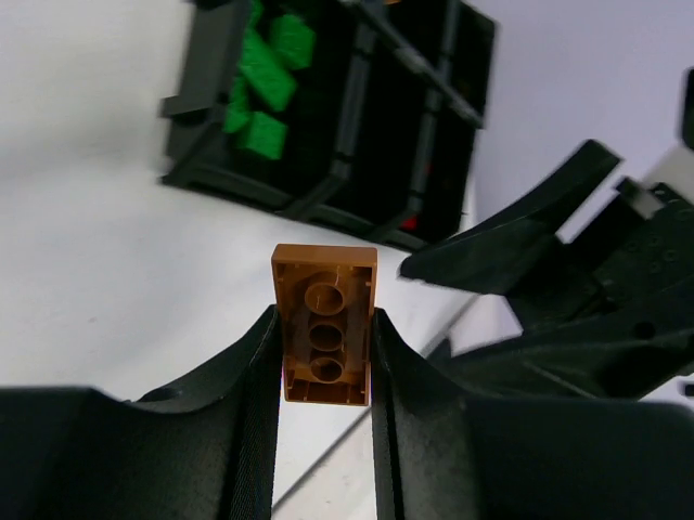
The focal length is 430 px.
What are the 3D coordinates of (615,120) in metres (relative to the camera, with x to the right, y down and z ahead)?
(0.373, -0.196, 0.580)

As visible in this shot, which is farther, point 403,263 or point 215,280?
point 215,280

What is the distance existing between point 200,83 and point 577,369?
273 millimetres

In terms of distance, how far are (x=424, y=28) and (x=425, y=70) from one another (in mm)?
60

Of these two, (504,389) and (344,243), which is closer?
(504,389)

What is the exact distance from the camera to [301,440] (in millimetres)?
475

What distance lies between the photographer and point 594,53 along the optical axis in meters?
0.56

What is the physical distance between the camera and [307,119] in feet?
1.23

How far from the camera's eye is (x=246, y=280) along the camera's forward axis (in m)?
0.39

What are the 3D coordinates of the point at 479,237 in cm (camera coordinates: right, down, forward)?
(6.9, -1.3, 21.7)

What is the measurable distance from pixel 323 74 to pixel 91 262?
240 mm

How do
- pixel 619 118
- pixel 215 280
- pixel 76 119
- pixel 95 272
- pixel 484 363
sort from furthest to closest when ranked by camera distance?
pixel 619 118
pixel 215 280
pixel 95 272
pixel 76 119
pixel 484 363

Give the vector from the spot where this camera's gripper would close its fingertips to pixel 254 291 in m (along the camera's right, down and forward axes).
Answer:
(-0.080, 0.010, 0.249)

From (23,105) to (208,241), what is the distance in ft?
0.49

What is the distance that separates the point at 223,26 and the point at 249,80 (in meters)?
0.08

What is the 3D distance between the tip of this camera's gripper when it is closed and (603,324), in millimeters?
105

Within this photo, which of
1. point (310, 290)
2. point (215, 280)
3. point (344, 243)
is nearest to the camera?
point (310, 290)

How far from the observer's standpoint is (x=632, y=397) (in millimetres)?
166

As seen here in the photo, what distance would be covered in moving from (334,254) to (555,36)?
62.2 centimetres

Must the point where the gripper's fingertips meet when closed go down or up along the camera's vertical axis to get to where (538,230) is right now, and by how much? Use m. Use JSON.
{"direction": "up", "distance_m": 0.035}

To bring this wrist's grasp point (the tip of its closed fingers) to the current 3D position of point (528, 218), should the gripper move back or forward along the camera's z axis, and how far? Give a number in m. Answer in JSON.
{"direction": "forward", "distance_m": 0.062}

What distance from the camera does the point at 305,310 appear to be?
0.451ft

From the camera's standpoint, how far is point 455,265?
0.23 meters

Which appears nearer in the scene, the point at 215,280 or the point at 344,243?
the point at 215,280

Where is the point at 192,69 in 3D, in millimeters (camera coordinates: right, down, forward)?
(-108, -136, 297)

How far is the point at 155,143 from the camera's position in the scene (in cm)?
31.1

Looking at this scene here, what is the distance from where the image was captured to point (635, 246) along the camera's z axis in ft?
0.60
